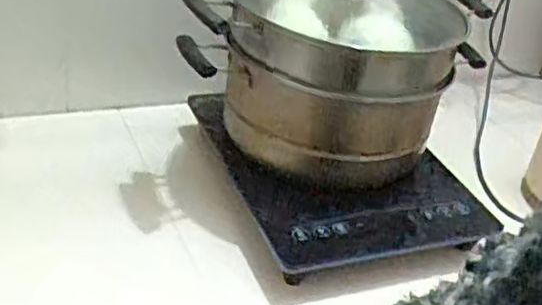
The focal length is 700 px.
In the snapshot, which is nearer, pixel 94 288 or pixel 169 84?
pixel 94 288

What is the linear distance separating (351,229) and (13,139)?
444 millimetres

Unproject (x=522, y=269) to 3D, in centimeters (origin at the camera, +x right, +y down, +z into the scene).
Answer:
(5.6, 2.6, 15.1)

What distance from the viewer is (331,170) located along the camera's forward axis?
848 mm

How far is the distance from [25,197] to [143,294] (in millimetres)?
204

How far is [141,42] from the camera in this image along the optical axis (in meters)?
1.023

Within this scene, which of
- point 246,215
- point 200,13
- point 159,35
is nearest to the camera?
point 200,13

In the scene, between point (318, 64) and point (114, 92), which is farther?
point (114, 92)

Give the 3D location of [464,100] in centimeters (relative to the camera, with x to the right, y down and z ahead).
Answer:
(33.2, -9.0, 118.7)

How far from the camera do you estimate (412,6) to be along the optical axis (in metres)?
0.865

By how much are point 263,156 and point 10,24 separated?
0.411 metres

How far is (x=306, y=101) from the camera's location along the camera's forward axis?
0.776m

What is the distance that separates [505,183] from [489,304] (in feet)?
3.255

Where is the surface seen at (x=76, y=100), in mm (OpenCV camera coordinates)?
(-287, -77, 1068)

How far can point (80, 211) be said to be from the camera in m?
0.948

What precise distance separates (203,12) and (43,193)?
352mm

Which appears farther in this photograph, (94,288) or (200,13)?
(94,288)

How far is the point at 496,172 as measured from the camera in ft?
3.555

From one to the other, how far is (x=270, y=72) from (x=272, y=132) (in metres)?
0.074

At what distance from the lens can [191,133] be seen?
3.391 ft

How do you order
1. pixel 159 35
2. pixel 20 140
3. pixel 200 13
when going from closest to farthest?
pixel 200 13 → pixel 20 140 → pixel 159 35

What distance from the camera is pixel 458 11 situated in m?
0.937

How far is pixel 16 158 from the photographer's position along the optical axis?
0.918 m
